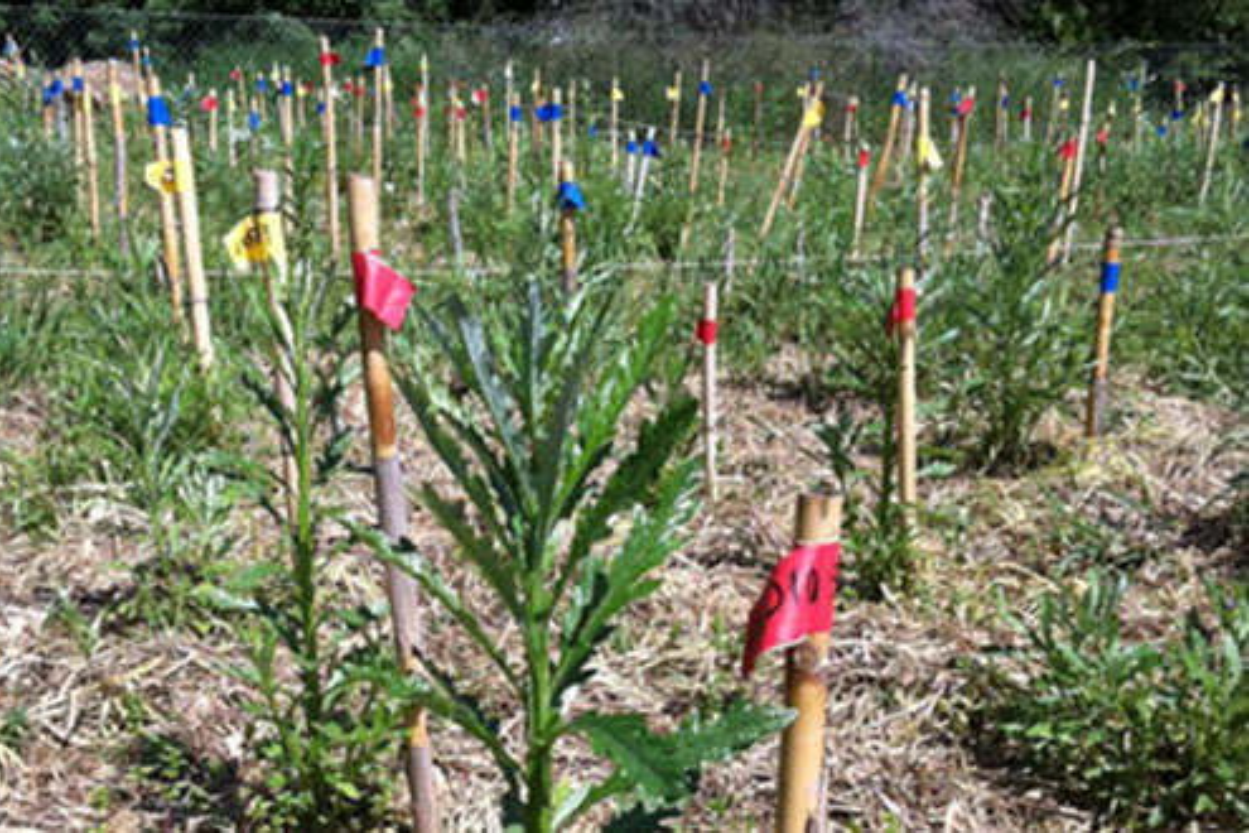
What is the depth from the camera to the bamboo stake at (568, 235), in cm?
312.9
